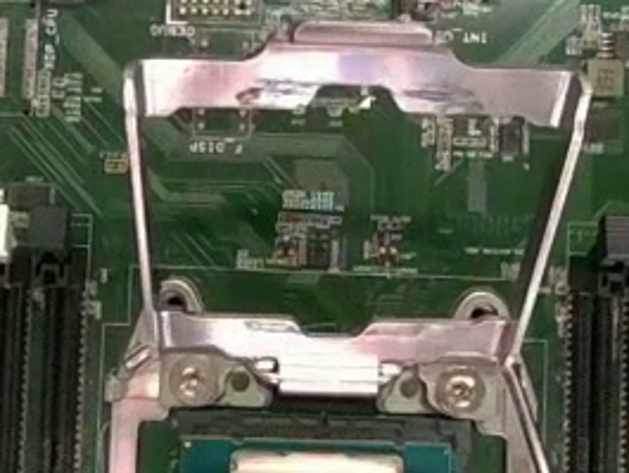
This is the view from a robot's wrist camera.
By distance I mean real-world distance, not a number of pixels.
[INFO] measured distance the point at (24, 229) to the point at (67, 336): 0.022m.
[INFO] dist the point at (283, 139) to the point at (361, 158): 0.015m.
[INFO] viewer distance to the point at (67, 336): 0.166m.
[INFO] the point at (428, 376) → the point at (240, 350) length: 0.033m.
[INFO] camera depth of the point at (283, 139): 0.172m.
[INFO] lens-to-point at (428, 376) distance: 0.166m.
[INFO] the point at (361, 158) z-depth: 0.172m.
[INFO] the point at (618, 234) z distance from camera: 0.159m.
